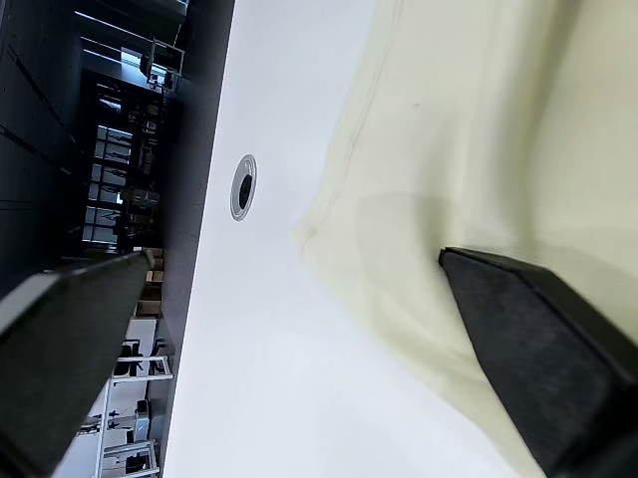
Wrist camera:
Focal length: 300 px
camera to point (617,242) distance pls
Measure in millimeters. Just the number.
64
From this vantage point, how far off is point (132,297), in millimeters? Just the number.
85
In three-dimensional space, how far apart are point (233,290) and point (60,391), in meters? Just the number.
0.255
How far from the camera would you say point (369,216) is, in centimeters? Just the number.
13.5
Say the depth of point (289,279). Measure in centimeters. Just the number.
20.2
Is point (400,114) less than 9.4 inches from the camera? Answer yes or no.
yes
